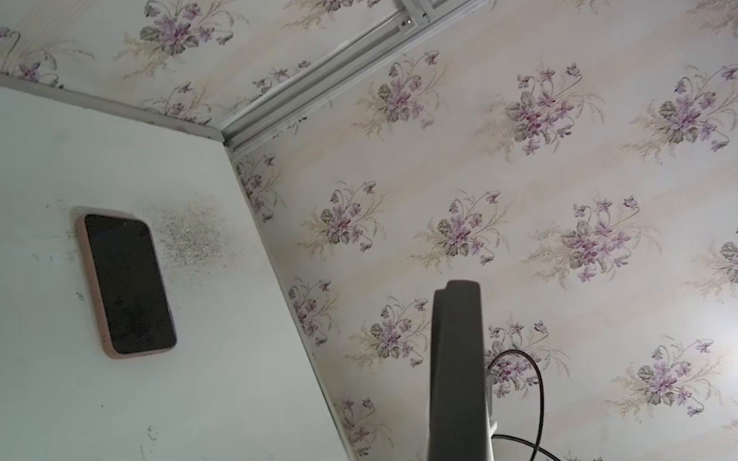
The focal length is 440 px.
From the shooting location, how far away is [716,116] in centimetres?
56.8

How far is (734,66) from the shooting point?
55.8cm

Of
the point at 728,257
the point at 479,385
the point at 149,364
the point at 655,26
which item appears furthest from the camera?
the point at 655,26

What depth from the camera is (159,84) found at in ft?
2.278

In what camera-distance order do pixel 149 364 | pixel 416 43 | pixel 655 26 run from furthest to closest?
pixel 416 43 > pixel 655 26 > pixel 149 364

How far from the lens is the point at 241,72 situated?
0.739m

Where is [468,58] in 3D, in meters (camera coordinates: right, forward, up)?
(0.168, 0.716, 0.262)

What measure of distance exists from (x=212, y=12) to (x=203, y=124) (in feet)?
0.778

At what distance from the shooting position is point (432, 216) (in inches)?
29.42

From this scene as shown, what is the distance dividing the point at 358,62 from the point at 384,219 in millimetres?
246

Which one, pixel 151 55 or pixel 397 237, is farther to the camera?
pixel 397 237

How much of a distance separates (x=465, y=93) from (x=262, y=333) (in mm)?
473

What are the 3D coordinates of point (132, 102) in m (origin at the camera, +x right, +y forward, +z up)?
(-0.314, 0.703, 0.163)

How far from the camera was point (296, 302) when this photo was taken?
0.853m

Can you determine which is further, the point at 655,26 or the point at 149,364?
the point at 655,26

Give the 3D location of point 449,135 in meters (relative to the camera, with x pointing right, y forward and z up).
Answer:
(0.141, 0.732, 0.148)

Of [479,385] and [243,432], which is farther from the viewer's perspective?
[243,432]

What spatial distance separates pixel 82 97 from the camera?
0.634 metres

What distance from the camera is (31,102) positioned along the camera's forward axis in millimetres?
554

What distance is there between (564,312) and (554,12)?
1.460 feet

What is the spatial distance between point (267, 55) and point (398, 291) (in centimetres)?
40.3

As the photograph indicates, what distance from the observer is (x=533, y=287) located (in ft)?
2.231

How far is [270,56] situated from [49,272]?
0.405 meters
